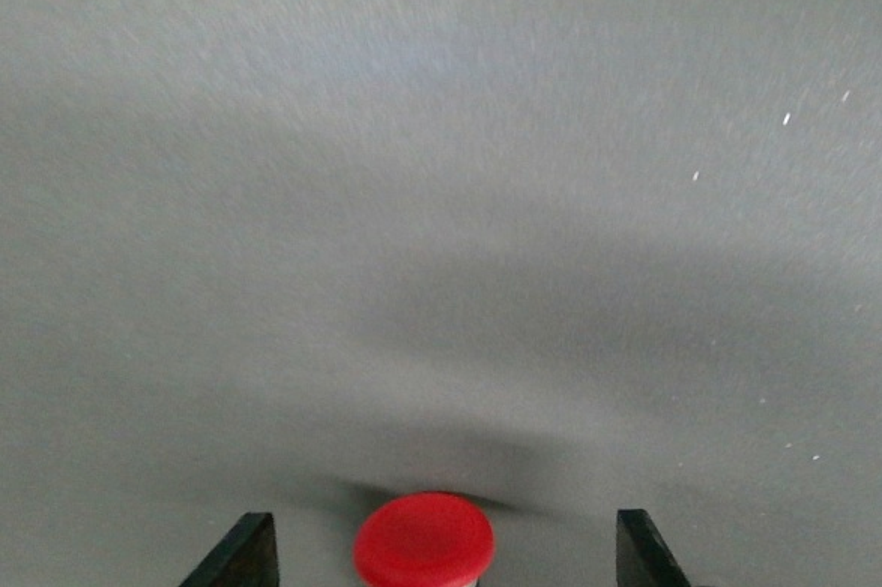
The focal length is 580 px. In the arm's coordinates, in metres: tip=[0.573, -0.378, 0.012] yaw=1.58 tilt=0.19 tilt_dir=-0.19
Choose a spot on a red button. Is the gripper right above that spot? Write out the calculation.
Red button: at (425, 544)
Where the gripper would land: (448, 549)
Error right in the image ≈ -0.006 m
Error up in the image ≈ 0.005 m
Image right, in the arm's axes = (cos(yaw), sin(yaw)) = (cos(1.58), sin(1.58)) = (-0.009, 1.000)
Image up, in the arm's axes = (-sin(yaw), cos(yaw)) = (-1.000, -0.009)
Move = error right × image right + error up × image up = -0.006 × (-0.009, 1.000) + 0.005 × (-1.000, -0.009) = (-0.005, -0.006) m
Goal = tip + move = (0.573, -0.378) + (-0.005, -0.006) = (0.568, -0.384) m
Distance to move = √((-0.005)² + (-0.006)²) = 0.008 m
Lined up (within 0.02 m)? 0.008 < 0.02, so yes
